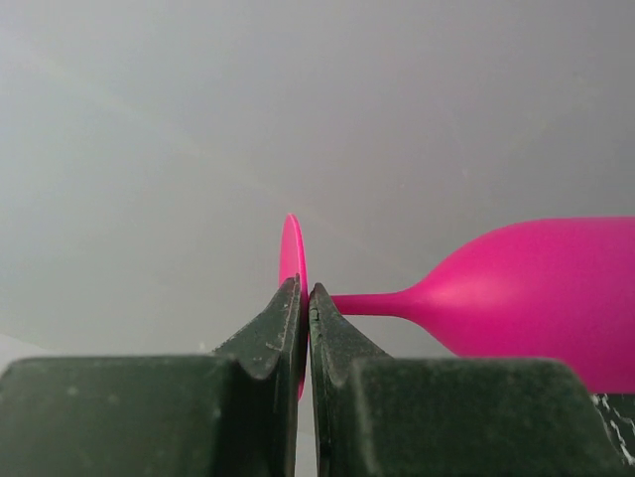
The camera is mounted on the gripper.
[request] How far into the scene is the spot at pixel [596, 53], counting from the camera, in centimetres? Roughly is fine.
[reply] Maybe 30 cm.
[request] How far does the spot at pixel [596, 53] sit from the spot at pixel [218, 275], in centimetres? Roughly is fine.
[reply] Close to 42 cm.
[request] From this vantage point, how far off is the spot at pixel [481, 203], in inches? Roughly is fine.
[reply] Close to 15 in.
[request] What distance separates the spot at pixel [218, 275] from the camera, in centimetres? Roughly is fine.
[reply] 47 cm from the camera.
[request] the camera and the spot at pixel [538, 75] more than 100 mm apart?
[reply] yes
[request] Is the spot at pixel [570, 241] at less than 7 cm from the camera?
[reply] no
